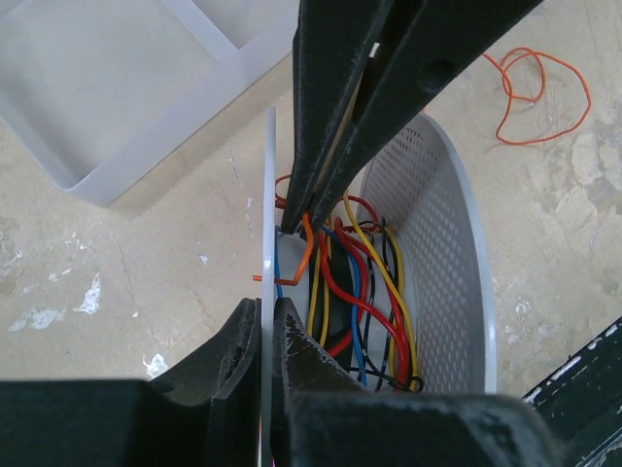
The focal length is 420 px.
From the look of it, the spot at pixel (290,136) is 32.7 centimeters from the camera.
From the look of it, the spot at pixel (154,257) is 30.6 centimeters from the camera.
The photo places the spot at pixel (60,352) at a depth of 29.1 centimeters.
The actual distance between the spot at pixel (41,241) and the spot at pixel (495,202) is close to 34.9 centimeters.
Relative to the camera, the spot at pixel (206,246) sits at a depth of 31.0 centimeters.
